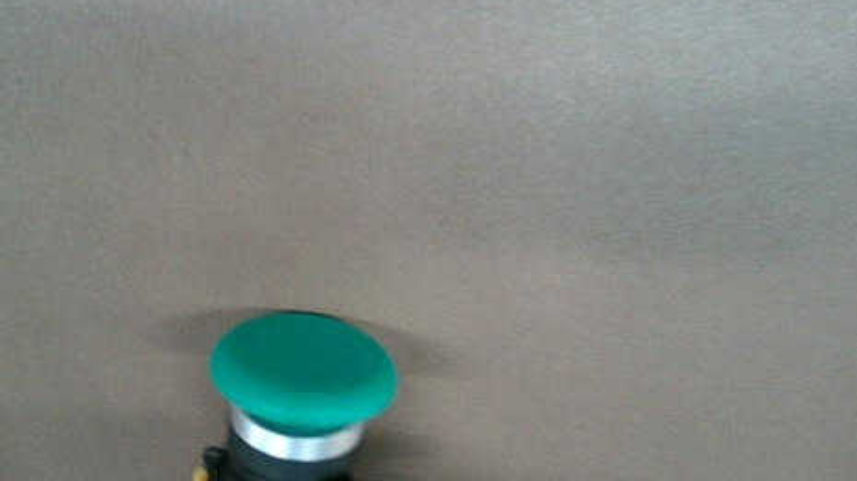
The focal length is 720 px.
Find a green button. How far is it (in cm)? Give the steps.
Pixel: (305, 371)
Edges: (212, 374), (395, 374)
Size in the image = 395 - 212 = 183 px
Physical size ~ 3.8 cm
Distance from the camera = focal length * physical size / size in the image = 720 * 3.8 / 183 = 15.0 cm
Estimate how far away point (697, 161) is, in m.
0.15
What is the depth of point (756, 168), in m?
0.15
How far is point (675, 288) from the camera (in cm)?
16.0
